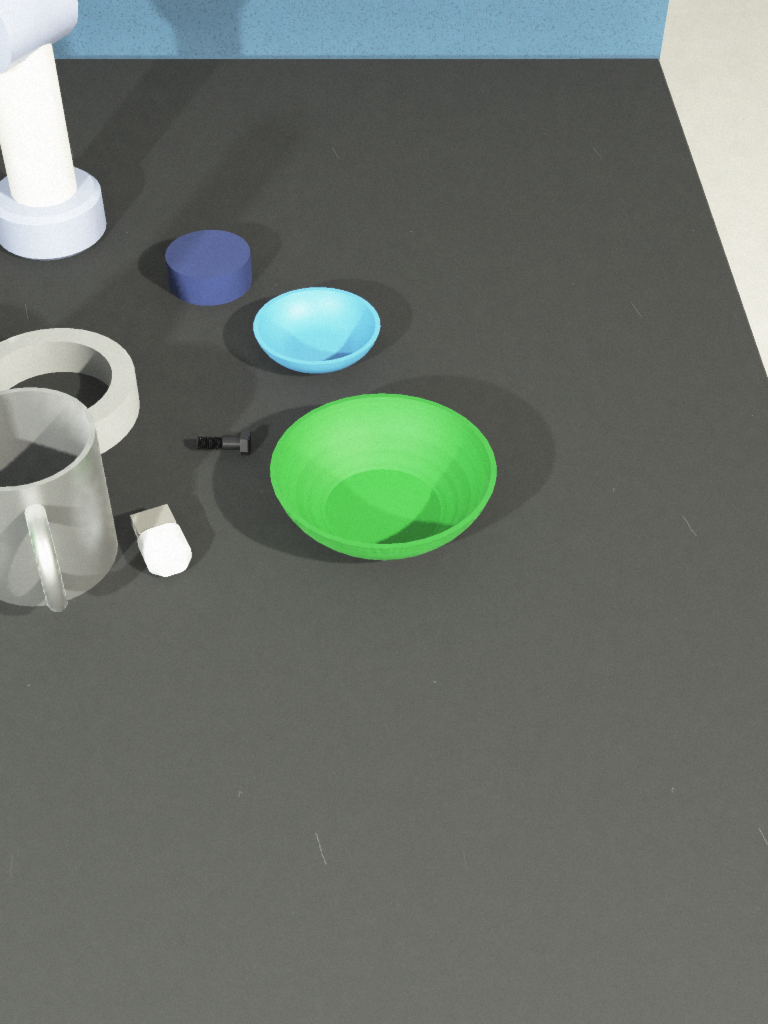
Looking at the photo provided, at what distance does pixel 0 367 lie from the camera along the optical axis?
0.82m

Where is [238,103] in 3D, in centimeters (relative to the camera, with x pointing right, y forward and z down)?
(-11.8, 108.8, -33.2)

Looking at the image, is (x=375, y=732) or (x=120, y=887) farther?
(x=375, y=732)

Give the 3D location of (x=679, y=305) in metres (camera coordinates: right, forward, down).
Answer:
(0.198, 0.897, -0.138)

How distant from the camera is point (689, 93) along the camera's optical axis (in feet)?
8.08

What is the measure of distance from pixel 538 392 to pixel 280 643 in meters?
0.25

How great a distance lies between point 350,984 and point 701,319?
513mm

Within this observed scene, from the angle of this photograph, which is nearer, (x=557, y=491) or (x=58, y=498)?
(x=58, y=498)

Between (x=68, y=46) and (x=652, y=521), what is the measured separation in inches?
28.83

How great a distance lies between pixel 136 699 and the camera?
0.66m

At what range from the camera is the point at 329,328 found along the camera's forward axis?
34.24 inches

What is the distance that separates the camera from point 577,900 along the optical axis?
58.7cm

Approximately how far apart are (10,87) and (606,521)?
0.47 meters

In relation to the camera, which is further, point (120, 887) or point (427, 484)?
point (427, 484)

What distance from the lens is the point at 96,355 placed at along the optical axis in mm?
823

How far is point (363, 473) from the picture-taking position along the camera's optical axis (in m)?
0.77

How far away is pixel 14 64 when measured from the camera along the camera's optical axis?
0.83m
